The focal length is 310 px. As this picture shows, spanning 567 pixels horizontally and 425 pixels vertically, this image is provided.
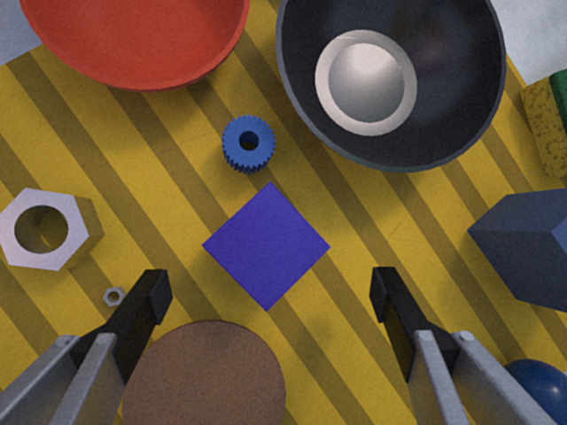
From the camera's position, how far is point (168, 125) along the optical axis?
0.611ft

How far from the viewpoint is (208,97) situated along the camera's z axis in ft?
0.625

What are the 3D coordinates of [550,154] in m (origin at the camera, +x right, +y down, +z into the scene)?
(0.186, -0.040, 0.216)

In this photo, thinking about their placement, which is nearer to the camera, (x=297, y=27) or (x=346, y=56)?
(x=297, y=27)

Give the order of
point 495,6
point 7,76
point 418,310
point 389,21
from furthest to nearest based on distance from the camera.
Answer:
point 495,6 > point 389,21 > point 7,76 > point 418,310

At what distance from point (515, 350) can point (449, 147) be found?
0.155m

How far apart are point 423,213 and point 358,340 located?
94 millimetres

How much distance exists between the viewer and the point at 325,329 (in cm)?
19.6

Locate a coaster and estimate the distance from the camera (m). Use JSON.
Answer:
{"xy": [206, 379], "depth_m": 0.180}

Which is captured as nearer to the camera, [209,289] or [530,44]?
[209,289]

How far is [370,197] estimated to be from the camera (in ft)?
0.671

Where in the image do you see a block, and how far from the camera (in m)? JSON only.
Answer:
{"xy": [267, 246], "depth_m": 0.148}

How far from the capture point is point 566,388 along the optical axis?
0.584 ft

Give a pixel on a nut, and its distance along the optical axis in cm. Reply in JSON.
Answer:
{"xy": [109, 298], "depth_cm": 17.4}

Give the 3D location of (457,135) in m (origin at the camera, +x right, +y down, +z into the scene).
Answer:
(0.101, -0.045, 0.180)

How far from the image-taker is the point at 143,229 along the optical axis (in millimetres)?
182

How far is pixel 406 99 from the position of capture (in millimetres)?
207

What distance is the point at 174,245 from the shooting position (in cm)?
18.4

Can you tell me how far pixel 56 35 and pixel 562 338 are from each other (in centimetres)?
36.9

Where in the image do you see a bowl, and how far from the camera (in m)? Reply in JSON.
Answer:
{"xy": [392, 76], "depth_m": 0.206}

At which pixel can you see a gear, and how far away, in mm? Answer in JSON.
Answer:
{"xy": [252, 135], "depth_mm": 178}

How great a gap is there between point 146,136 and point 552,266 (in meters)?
0.241
